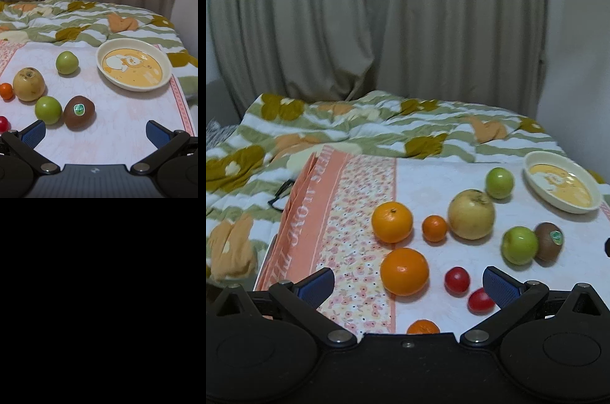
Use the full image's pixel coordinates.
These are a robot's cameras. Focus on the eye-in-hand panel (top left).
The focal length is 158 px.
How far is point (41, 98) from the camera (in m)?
0.28
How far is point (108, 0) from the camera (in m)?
1.36
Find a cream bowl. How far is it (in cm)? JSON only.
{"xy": [134, 64], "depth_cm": 41.6}
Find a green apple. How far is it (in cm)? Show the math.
Location: (48, 110)
Opposite edges: (36, 101), (59, 118)
Span in the image = sqrt((59 - 36)**2 + (118 - 101)**2) = 29 px
Physical span ~ 5.1 cm
Depth = focal length * physical span / span in the image = 158 * 5.1 / 29 = 27.8 cm
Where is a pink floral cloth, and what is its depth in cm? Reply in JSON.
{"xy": [124, 129], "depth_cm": 29.2}
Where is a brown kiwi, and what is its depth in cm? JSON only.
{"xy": [79, 112], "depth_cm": 27.1}
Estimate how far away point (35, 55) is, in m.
0.44
